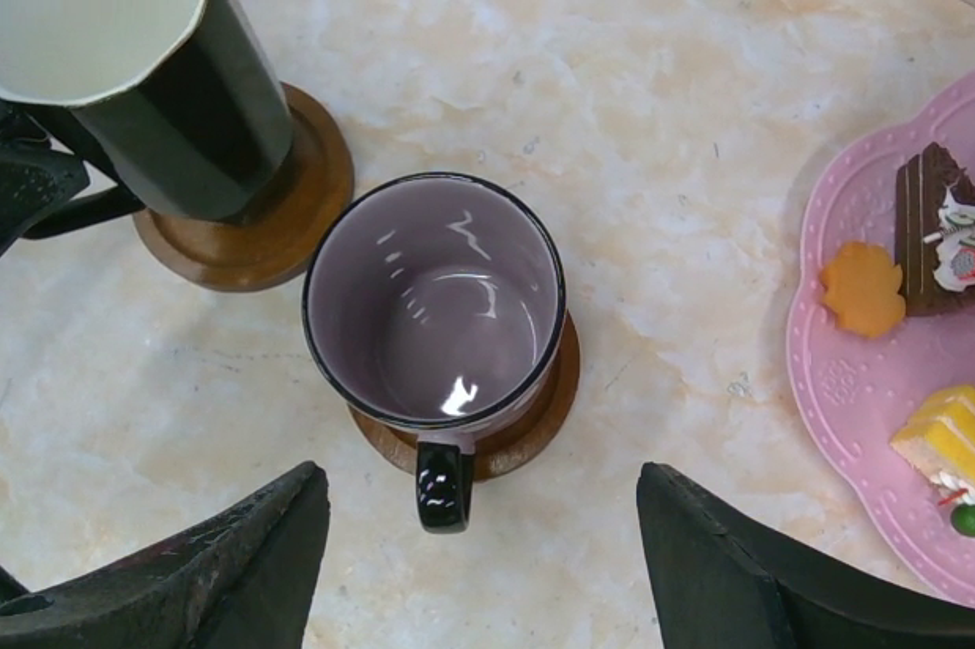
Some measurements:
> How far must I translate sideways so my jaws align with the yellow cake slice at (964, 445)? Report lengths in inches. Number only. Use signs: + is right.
+7.5
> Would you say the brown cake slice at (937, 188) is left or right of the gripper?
right
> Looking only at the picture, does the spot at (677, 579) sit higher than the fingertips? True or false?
False
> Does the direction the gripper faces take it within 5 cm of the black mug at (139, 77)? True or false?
False
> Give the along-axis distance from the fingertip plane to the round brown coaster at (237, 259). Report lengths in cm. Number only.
17.4
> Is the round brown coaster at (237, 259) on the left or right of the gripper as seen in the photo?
left
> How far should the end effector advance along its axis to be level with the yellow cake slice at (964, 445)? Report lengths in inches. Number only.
3.0
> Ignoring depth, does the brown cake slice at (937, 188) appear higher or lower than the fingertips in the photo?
Higher
